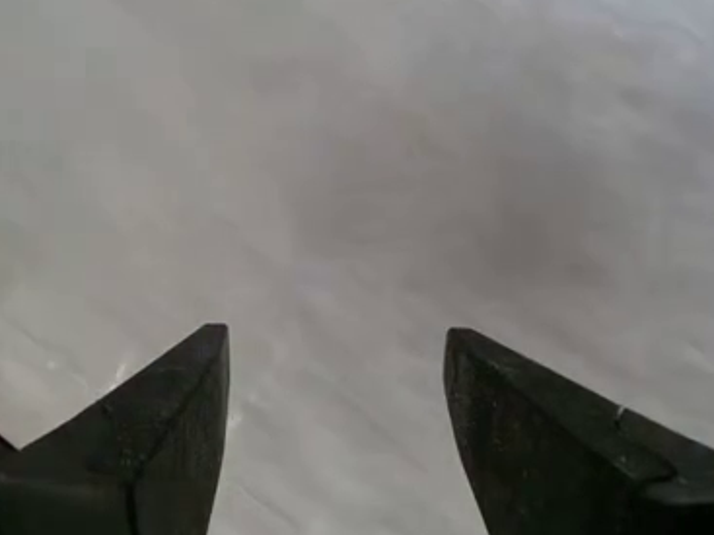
Tell me the distance from the camera to the surface at [392, 467]. Measure in centimetres. Use a full sentence.
Measured from the camera, the surface at [392, 467] is 14.5 cm away.

How far does the surface at [600, 236] lie from the point of view of this shot? Measure in centimetres. Use a full sentence.
The picture puts the surface at [600, 236] at a depth of 12.4 cm.

How much deeper does the surface at [109, 150] sit in the image than the surface at [631, 10]? Measure in centimetres. Use a full sentence.
The distance from the camera to the surface at [109, 150] minus the distance to the surface at [631, 10] comes out to 2.5 cm.

